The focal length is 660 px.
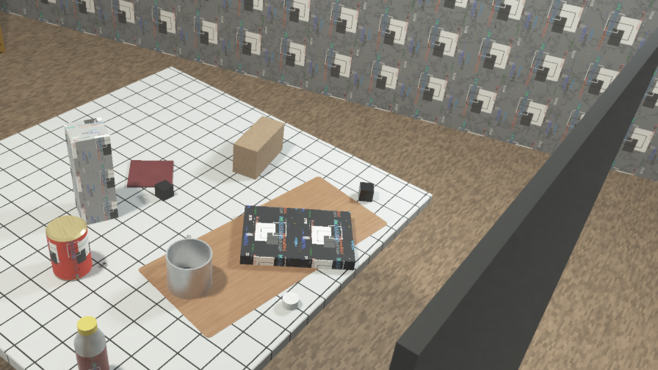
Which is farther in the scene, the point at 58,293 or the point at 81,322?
the point at 58,293

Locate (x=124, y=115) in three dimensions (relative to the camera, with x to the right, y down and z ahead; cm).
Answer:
(-54.7, -18.6, 177.3)

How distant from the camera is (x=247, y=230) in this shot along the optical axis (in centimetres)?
142.8

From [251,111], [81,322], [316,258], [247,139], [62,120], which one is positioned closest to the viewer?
[81,322]

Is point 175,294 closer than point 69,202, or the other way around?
point 175,294

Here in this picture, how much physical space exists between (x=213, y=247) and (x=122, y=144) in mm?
443

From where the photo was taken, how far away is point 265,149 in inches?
63.40

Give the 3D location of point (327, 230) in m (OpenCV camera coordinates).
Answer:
(-0.004, 0.100, 1.460)

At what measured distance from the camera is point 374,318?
8.391 ft

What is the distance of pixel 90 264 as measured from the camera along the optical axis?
1.31 meters

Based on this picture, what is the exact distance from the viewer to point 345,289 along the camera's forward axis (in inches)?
104.73

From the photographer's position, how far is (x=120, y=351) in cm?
117.6

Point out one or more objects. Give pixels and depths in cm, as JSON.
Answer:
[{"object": "block", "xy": [366, 191], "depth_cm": 157.8}, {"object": "can", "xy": [69, 247], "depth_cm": 123.9}, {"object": "box", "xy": [258, 147], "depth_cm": 158.0}, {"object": "bottle", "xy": [90, 346], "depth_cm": 105.5}]

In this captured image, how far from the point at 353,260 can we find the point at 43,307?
0.61 meters

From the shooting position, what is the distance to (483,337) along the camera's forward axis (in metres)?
0.80

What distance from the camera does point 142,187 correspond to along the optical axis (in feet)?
5.06

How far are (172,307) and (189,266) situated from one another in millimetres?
108

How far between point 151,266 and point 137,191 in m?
0.25
